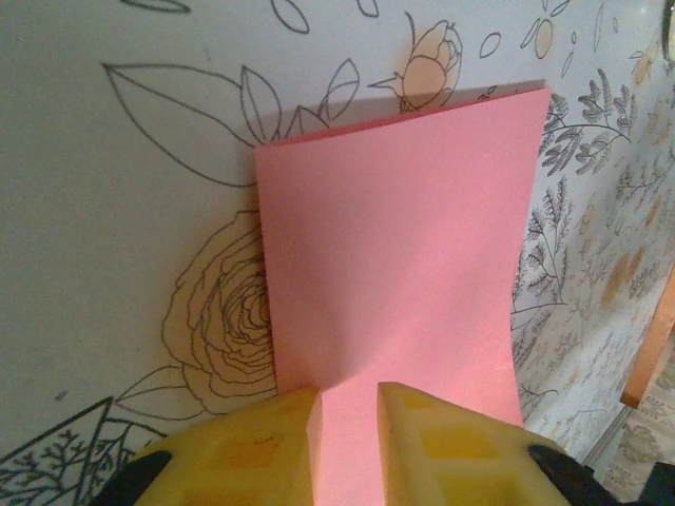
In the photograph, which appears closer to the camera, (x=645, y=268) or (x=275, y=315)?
(x=275, y=315)

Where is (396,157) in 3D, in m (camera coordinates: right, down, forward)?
(0.011, -0.019, 0.082)

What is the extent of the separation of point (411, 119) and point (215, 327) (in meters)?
0.054

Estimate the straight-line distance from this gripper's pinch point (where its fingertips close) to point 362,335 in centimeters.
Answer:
1.6

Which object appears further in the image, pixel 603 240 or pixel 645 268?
pixel 645 268

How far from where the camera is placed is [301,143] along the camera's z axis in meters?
0.067

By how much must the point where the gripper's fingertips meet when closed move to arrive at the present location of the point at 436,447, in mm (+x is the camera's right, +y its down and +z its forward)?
(15, 0, -22)

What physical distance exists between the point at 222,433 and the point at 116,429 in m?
0.016

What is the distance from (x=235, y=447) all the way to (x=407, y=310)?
52 mm

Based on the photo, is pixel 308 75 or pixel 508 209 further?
pixel 508 209

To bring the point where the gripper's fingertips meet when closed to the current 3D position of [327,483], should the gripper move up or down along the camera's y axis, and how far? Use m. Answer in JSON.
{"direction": "down", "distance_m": 0.026}

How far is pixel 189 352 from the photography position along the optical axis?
6.7 cm

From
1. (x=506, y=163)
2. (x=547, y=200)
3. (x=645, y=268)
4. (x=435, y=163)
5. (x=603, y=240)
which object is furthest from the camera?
(x=645, y=268)

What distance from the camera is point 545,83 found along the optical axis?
115 mm

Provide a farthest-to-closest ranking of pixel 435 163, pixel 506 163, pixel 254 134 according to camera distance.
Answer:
pixel 506 163, pixel 435 163, pixel 254 134

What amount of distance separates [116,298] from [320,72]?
0.046m

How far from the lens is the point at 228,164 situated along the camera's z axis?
61 millimetres

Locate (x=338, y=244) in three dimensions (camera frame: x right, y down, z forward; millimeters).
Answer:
(-1, -2, 79)

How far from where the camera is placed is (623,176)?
19.6 cm

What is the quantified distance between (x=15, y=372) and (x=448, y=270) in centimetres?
9.2

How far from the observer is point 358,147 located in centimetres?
7.5

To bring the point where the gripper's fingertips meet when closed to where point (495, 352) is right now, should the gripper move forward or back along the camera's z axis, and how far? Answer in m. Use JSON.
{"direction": "forward", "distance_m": 0.058}

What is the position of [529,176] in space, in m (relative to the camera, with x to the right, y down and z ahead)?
(0.058, -0.024, 0.126)

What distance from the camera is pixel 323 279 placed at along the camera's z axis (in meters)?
0.080

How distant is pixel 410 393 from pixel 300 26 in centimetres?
6.9

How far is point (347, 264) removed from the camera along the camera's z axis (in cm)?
8.3

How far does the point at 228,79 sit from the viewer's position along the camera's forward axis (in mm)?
56
